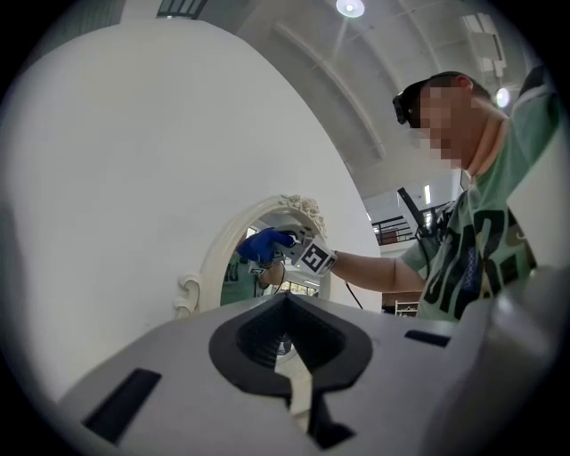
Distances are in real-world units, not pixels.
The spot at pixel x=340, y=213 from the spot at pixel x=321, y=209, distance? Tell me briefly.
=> Estimated: 282 mm.
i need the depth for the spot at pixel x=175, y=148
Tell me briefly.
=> 290 mm.
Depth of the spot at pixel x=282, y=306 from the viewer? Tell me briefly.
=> The depth is 99 mm.
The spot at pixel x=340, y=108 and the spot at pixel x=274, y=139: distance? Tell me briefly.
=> Approximately 4757 mm.
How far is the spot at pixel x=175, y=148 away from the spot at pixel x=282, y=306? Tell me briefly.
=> Roughly 472 mm.
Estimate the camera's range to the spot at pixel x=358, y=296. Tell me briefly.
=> Roughly 830 mm from the viewpoint.
